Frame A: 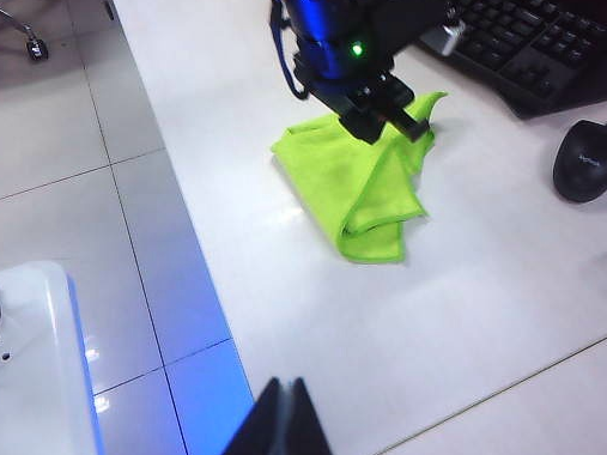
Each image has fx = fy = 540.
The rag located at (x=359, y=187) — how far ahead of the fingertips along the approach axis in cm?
37.0
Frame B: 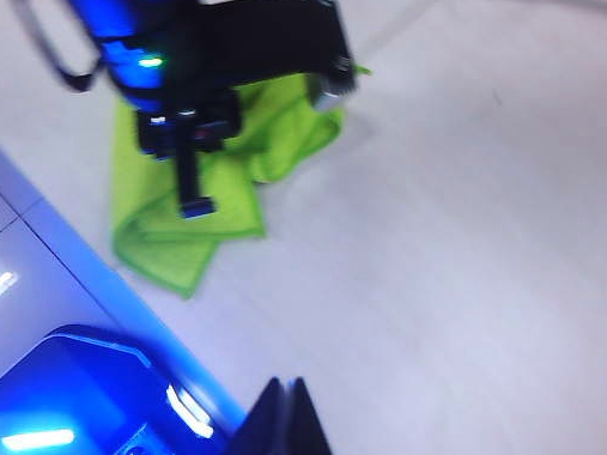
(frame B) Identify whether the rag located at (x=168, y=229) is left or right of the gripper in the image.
left
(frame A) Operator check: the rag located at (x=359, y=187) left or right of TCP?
right
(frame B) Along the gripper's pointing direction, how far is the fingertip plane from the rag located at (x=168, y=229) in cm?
22.3
